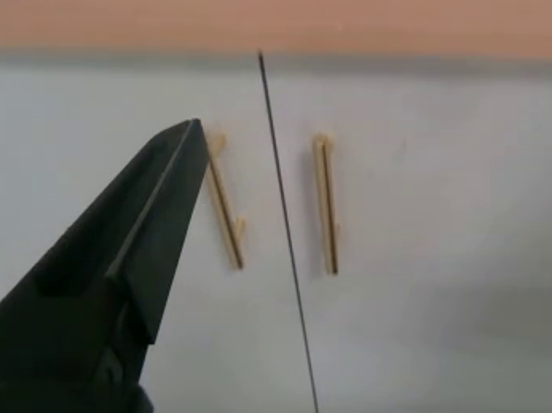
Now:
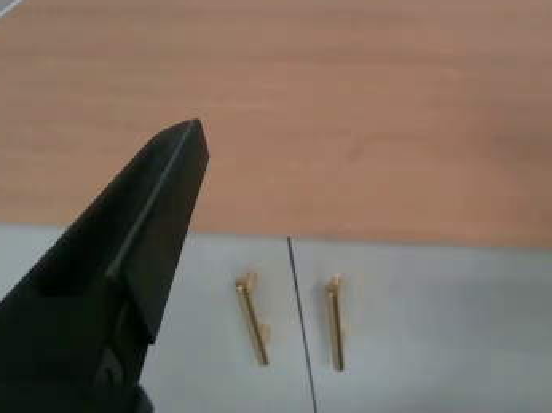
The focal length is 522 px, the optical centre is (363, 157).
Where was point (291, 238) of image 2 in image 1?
[264, 57]
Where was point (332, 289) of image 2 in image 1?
[321, 151]
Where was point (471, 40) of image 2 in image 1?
out of view
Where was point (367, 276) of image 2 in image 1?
[369, 128]
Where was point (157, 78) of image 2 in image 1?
out of view
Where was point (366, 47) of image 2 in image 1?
out of view
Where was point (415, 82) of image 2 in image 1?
out of view
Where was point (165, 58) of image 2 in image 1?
out of view
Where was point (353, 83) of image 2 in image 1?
out of view
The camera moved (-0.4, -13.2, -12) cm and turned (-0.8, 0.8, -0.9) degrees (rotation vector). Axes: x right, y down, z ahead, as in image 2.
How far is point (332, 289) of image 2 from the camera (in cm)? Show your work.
Same point in image 1: (321, 151)
Lens distortion: small
Without the rotation = (321, 151) rotated by (0.8, -0.8, 0.9) degrees = (314, 143)
Shift in y = 143 - 289 = -146 px
Pixels from centre = 143 - 157 = -14 px
Depth = (focal length * move down - pixels from centre * move ahead) / shift = (522 * (-13.2) - (-14) * (-12)) / (-146) = (-6890.4 - 168) / (-146) = -7058.4 / (-146) = 48.3 cm
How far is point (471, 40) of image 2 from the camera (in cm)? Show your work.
Same point in image 1: out of view, so can't triangulate
Depth by eye ~ 64.8 cm
